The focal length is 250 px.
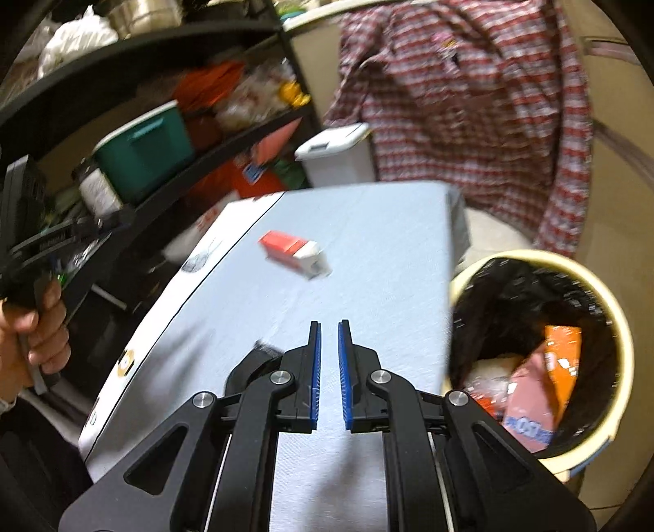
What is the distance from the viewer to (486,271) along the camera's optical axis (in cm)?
23.5

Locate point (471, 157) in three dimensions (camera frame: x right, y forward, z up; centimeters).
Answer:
(48.4, 68.2, 37.2)

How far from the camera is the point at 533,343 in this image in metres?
0.268

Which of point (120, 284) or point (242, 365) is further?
point (120, 284)

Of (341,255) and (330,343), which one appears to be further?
(341,255)

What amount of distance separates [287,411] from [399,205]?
1.206 feet

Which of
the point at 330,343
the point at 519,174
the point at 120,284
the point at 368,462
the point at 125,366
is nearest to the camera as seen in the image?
the point at 368,462

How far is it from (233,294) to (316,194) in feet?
0.872

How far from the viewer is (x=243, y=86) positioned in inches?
25.34

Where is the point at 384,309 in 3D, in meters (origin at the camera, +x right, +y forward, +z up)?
(0.059, 0.249, -0.042)

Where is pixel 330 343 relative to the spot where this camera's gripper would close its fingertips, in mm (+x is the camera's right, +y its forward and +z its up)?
(3, 109, -37)

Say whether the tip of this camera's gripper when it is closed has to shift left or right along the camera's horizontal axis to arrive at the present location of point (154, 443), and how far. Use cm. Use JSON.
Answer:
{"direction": "left", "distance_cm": 4.8}

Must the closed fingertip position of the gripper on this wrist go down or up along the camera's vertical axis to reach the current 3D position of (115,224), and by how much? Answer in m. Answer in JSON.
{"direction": "up", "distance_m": 0.077}

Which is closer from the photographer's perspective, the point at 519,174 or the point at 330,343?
the point at 330,343

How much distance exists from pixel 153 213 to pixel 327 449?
475mm

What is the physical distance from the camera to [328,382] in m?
0.208

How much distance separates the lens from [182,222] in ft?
1.741

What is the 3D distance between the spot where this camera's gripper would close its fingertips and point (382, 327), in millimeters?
119

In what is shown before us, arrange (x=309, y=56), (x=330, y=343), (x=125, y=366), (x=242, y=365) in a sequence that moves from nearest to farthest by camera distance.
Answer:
(x=242, y=365) < (x=330, y=343) < (x=125, y=366) < (x=309, y=56)

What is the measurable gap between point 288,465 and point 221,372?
0.132 m

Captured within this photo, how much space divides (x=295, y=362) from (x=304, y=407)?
23mm

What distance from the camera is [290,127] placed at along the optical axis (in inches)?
30.04

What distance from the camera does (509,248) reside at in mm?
626

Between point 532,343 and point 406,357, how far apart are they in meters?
0.252

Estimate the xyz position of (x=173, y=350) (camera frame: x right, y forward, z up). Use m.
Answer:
(-0.214, 0.291, -0.115)

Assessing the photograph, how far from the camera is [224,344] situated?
0.276 meters

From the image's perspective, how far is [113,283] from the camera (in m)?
0.444
